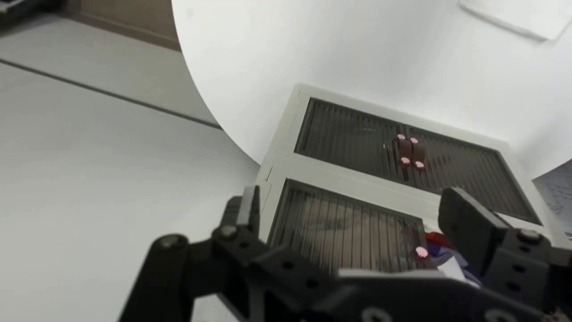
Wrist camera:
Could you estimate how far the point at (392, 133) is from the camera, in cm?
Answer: about 61.7 cm
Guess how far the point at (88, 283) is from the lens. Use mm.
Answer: about 633 mm
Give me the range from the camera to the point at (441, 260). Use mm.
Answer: about 455 mm
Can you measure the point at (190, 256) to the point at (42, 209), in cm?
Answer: about 81.8 cm
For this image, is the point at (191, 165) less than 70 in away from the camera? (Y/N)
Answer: Y
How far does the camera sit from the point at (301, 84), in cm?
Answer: about 69.7 cm
